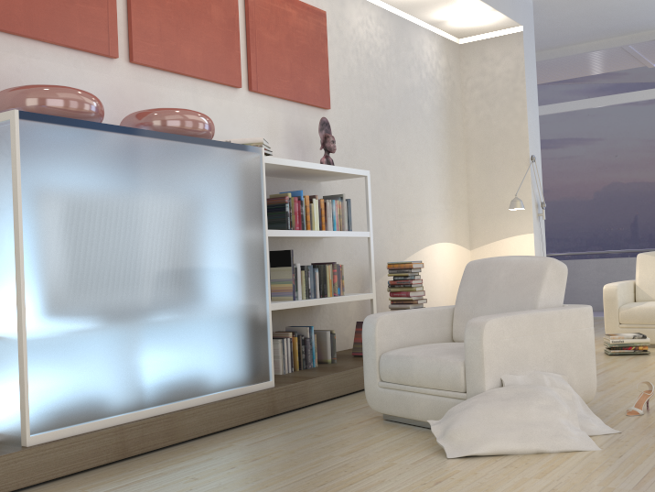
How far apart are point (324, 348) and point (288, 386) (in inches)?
38.3

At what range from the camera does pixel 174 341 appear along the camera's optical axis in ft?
13.3

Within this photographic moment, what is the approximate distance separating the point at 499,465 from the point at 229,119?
3138mm

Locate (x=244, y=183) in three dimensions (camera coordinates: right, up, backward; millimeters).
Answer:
(-468, 352, -4576)

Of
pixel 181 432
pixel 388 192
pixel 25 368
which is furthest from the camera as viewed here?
pixel 388 192

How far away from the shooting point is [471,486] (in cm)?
306

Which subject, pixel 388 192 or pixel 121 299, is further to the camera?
pixel 388 192

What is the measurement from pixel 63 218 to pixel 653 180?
1381cm

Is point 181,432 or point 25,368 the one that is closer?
point 25,368

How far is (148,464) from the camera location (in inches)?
142

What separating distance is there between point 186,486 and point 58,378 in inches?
29.3

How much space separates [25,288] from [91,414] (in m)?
0.66

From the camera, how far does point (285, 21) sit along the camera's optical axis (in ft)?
20.0

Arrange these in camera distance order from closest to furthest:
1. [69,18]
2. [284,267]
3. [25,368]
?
1. [25,368]
2. [69,18]
3. [284,267]

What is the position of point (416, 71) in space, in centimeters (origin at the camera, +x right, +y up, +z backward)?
(87, 170, -792)

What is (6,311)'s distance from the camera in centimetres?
340

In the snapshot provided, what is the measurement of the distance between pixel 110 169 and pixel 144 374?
3.24 feet

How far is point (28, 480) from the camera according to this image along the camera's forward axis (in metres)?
3.28

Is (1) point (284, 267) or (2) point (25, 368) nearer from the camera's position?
(2) point (25, 368)

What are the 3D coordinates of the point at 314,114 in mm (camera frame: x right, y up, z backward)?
(-105, 1041, -6403)

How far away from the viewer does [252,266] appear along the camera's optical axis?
4.59m

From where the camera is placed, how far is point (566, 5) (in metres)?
8.95

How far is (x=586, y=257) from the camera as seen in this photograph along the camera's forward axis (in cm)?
1504
